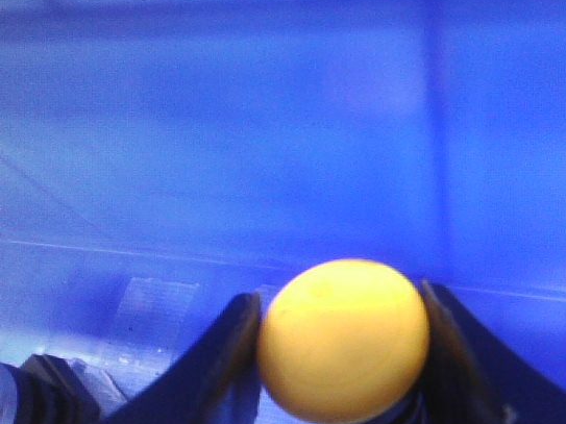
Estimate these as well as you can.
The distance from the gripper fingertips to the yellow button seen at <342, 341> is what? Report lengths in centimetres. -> 2.5 centimetres.
